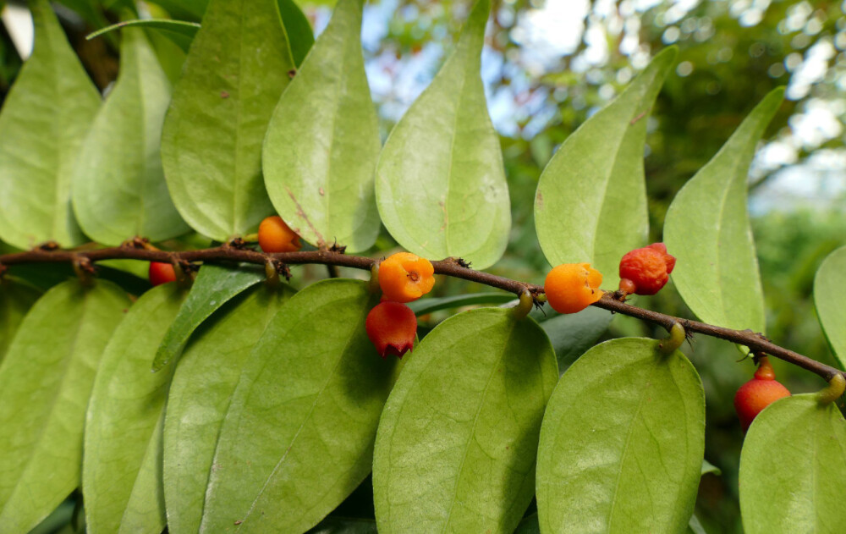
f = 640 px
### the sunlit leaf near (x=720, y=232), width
0.021 m.

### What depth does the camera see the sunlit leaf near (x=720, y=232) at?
0.158 m.

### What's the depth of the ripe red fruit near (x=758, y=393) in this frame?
0.139 m.

